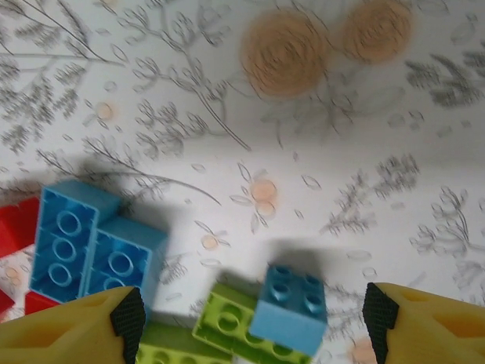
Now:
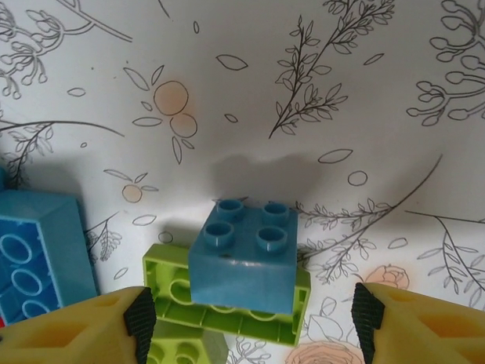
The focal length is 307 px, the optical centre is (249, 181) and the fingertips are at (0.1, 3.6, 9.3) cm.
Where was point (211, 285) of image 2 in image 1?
[267, 325]
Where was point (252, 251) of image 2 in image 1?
[298, 307]
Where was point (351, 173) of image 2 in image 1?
[365, 268]
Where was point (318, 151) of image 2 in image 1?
[349, 248]
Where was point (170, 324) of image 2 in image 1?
[208, 346]
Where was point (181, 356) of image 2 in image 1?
out of view
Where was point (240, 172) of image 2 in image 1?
[293, 249]
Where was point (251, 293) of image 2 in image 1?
[293, 337]
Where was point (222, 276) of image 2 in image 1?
[277, 321]
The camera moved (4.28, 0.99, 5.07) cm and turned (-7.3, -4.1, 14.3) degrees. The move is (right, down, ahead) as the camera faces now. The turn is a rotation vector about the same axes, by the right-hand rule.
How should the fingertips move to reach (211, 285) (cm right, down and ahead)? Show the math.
Same point in image 1: (267, 325)
Lens distortion: small
Corrected for the turn = (267, 325) rotated by (7.3, 4.1, -14.3) degrees = (317, 270)
Disparity in x = 317 - 211 = 106 px
Pixels from centre = 317 - 249 = 68 px
Depth = (focal length * move right - pixels from centre * move ahead) / disparity = (307 * 4.28 - 68 * 5.07) / 106 = (1313.96 - 344.76) / 106 = 969.2 / 106 = 9.1 cm
Right of the camera = (x - centre x) * depth / focal length = (211 - 249) * 9.1 / 307 = -1.1 cm
Down from the camera = (y - centre y) * depth / focal length = (285 - 181) * 9.1 / 307 = 3.1 cm
Offset = (right, down, depth) - fingertips = (-1.1, 3.1, 9.1) - (0.1, 3.6, 9.3) = (-1.2, -0.5, -0.2) cm
Between the fingers? yes
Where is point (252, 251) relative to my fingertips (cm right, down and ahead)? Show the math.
Same point in image 1: (298, 307)
Lens distortion: small
Corrected for the turn = (298, 307) rotated by (7.3, 4.1, -14.3) degrees = (343, 247)
Disparity in x = 343 - 252 = 91 px
Pixels from centre = 343 - 249 = 94 px
Depth = (focal length * move right - pixels from centre * move ahead) / disparity = (307 * 4.28 - 94 * 5.07) / 91 = (1313.96 - 476.58) / 91 = 837.38 / 91 = 9.2 cm
Right of the camera = (x - centre x) * depth / focal length = (252 - 249) * 9.2 / 307 = 0.1 cm
Down from the camera = (y - centre y) * depth / focal length = (251 - 181) * 9.2 / 307 = 2.1 cm
Offset = (right, down, depth) - fingertips = (0.1, 2.1, 9.2) - (0.1, 3.6, 9.3) = (0.0, -1.5, -0.1) cm
Between the fingers? maybe
